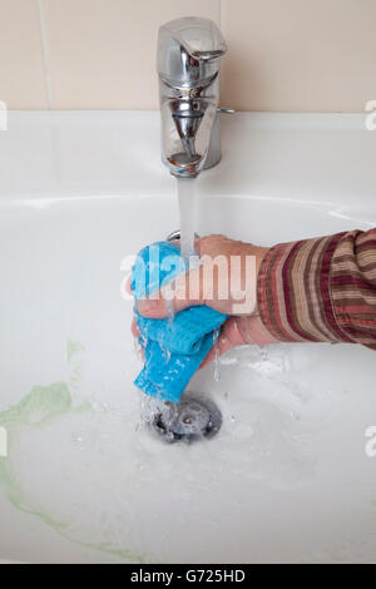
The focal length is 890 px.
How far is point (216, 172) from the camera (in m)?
0.881
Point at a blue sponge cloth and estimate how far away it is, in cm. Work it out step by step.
Pixel: (168, 333)
Edge pixels: (161, 242), (178, 401)
Span in pixels = sqrt((178 - 161)^2 + (401 - 242)^2) = 160 px
Physical span ≈ 13.9 cm
Depth = focal length * physical span / span in pixels = 890 * 13.9 / 160 = 77.3 cm
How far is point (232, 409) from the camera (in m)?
0.870
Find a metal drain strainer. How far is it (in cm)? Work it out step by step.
Pixel: (188, 420)
Edge pixels: (153, 425), (221, 415)
Span in pixels = sqrt((221 - 153)^2 + (425 - 415)^2) = 69 px
Physical span ≈ 6.6 cm
Depth = focal length * physical span / span in pixels = 890 * 6.6 / 69 = 85.1 cm
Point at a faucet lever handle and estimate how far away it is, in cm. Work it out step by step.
Pixel: (189, 49)
Edge pixels: (158, 70), (218, 29)
Span in pixels = sqrt((218 - 158)^2 + (70 - 29)^2) = 73 px
Physical span ≈ 5.8 cm
Depth = focal length * physical span / span in pixels = 890 * 5.8 / 73 = 70.7 cm
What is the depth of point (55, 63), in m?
0.917
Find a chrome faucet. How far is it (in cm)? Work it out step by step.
Pixel: (189, 94)
Edge pixels: (189, 16), (189, 177)
Span in pixels = 177 - 16 = 161 px
Physical span ≈ 13.0 cm
Depth = focal length * physical span / span in pixels = 890 * 13.0 / 161 = 71.9 cm
